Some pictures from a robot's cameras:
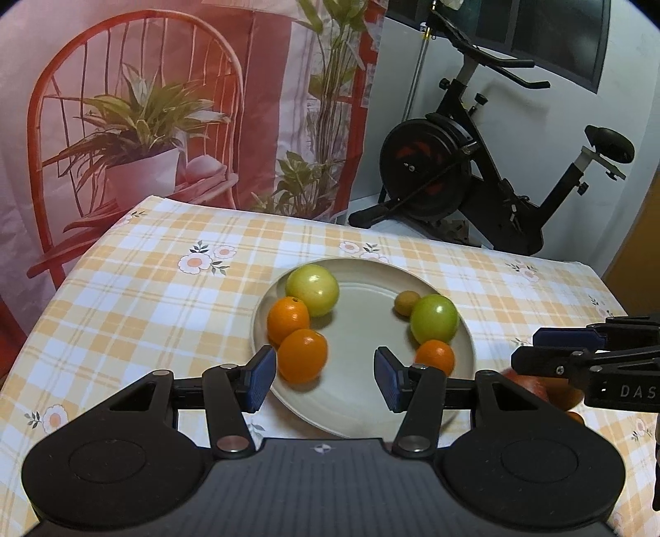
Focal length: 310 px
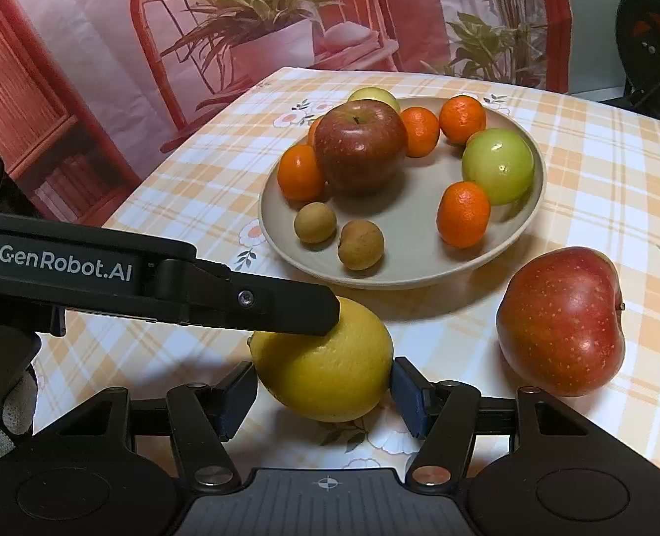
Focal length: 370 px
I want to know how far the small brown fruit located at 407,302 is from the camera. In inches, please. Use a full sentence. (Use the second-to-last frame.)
The camera depth at the small brown fruit located at 407,302 is 11.5 inches.

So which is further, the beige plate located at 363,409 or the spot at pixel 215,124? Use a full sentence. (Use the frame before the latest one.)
Between the beige plate located at 363,409 and the spot at pixel 215,124, the object deeper in the scene is the spot at pixel 215,124.

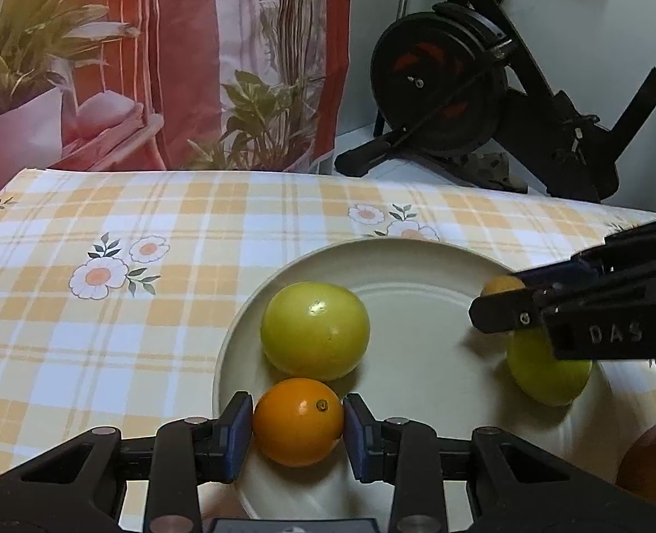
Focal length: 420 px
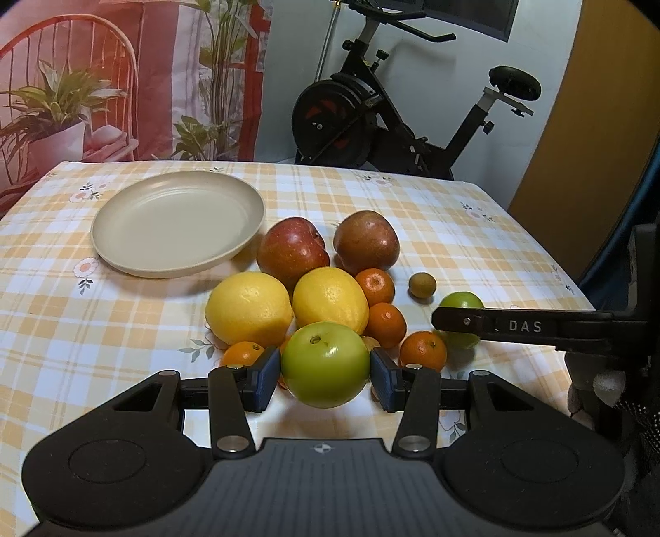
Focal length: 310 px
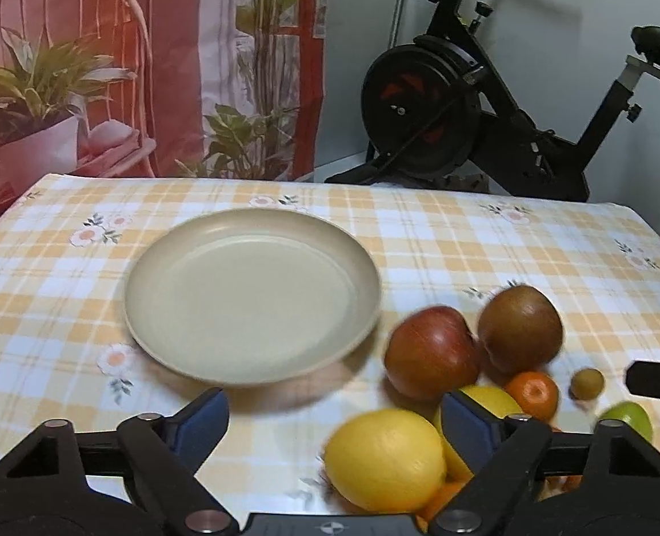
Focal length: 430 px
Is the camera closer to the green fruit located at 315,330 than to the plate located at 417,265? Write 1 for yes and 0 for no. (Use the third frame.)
1

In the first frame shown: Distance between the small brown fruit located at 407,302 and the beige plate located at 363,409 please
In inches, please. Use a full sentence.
The small brown fruit located at 407,302 and the beige plate located at 363,409 are 4.6 inches apart.

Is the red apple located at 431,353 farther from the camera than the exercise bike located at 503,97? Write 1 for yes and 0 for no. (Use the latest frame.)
0

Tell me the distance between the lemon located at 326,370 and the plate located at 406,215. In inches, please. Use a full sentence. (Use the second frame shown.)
Measured point to point, the lemon located at 326,370 and the plate located at 406,215 are 5.7 inches apart.

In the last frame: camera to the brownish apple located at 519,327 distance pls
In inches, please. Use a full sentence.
Looking through the camera, the brownish apple located at 519,327 is about 10.4 inches away.

